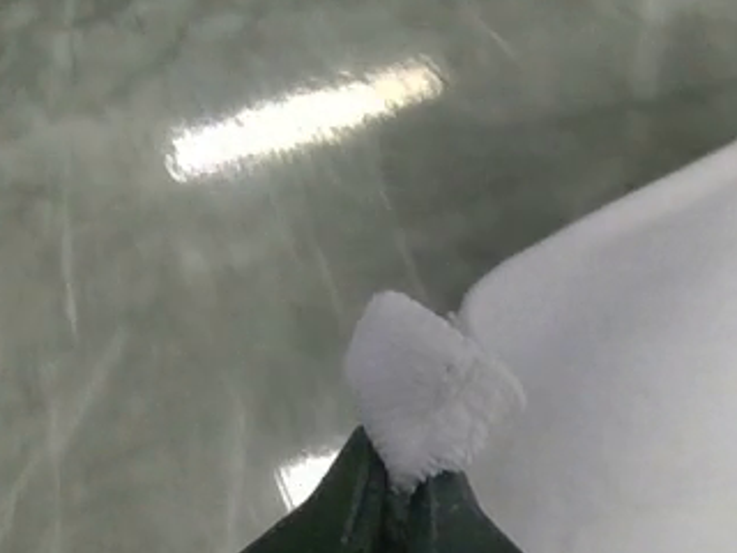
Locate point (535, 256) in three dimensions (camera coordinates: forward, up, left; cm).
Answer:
(25.0, 0.5, -4.7)

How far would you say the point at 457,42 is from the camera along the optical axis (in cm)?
24.6

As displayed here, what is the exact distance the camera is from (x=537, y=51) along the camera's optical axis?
0.245 m

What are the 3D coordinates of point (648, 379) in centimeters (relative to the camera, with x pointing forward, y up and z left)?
(24.5, -2.9, -7.8)

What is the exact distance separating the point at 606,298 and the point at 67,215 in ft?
0.493

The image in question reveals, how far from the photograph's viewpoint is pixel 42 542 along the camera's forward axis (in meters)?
0.271

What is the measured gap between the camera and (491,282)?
0.827ft

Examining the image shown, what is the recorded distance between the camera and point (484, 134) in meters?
0.249

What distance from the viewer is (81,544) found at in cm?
27.1

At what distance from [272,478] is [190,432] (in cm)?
2.7

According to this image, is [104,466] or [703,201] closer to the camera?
[703,201]

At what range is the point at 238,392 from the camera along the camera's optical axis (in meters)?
0.262

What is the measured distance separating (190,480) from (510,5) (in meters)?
0.162

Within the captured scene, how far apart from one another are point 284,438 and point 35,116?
11.1 cm

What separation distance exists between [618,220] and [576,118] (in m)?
0.030

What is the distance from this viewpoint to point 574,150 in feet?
0.815

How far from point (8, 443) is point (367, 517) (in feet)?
0.641

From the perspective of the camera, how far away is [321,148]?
251mm

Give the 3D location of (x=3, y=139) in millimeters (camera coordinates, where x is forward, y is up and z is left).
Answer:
(255, 36, 98)

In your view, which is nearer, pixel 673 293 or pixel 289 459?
pixel 673 293
